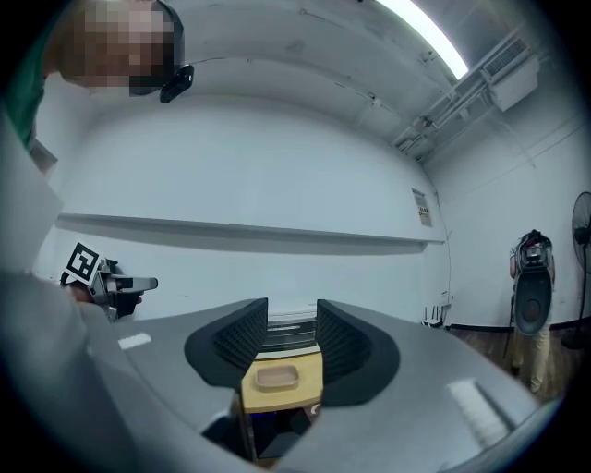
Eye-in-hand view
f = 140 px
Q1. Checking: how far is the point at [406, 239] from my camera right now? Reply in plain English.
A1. The point at [406, 239] is at a depth of 143.9cm.

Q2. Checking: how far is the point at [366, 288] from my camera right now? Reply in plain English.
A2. The point at [366, 288] is at a depth of 123.7cm.

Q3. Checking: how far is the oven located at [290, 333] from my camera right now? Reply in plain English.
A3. The oven located at [290, 333] is at a depth of 66.8cm.

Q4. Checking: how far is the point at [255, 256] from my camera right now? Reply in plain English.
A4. The point at [255, 256] is at a depth of 105.5cm.

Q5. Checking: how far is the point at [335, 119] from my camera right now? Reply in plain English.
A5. The point at [335, 119] is at a depth of 155.7cm.

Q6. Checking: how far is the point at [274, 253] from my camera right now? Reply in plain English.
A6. The point at [274, 253] is at a depth of 110.1cm.

